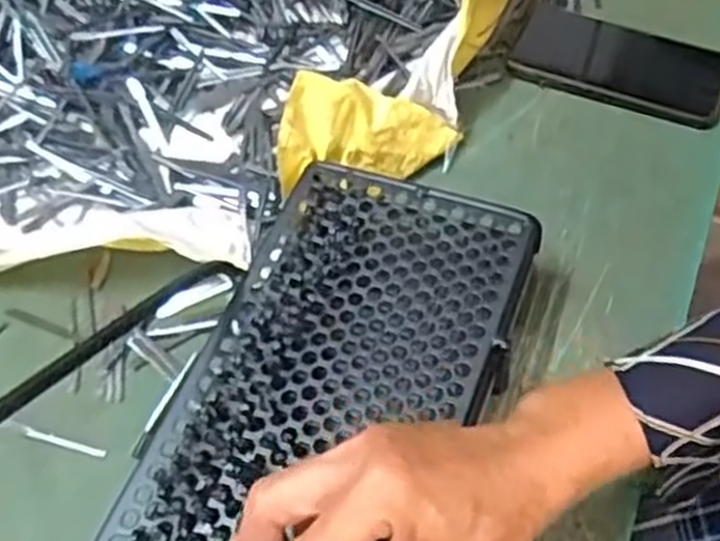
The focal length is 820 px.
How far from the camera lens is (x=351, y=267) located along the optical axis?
1.535 ft

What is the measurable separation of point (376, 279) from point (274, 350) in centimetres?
6.8

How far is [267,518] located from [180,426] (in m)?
0.10

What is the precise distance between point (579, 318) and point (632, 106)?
190mm

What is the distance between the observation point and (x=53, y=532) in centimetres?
48.0

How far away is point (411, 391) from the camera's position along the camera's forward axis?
1.383 feet

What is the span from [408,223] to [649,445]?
0.20 m

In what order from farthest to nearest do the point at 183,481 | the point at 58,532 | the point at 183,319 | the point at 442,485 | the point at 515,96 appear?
1. the point at 515,96
2. the point at 183,319
3. the point at 58,532
4. the point at 183,481
5. the point at 442,485

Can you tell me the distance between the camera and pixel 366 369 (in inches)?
17.00

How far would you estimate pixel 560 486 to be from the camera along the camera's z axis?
0.33 metres

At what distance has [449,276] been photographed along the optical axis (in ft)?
1.50

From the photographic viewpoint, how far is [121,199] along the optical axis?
597 millimetres

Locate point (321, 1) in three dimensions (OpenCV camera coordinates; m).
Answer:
(-0.029, -0.217, 0.662)

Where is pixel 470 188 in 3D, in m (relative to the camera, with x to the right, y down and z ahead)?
(0.077, -0.056, 0.553)

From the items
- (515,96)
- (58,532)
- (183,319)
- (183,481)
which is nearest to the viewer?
(183,481)

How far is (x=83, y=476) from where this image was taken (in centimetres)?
49.8

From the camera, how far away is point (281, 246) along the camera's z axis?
481mm

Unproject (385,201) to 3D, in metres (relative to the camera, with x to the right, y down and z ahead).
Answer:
(0.017, -0.041, 0.490)

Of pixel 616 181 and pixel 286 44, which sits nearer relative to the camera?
pixel 616 181

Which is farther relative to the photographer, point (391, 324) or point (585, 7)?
point (585, 7)

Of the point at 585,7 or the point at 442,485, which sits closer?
the point at 442,485

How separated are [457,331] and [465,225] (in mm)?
71

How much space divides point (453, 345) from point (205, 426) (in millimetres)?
129
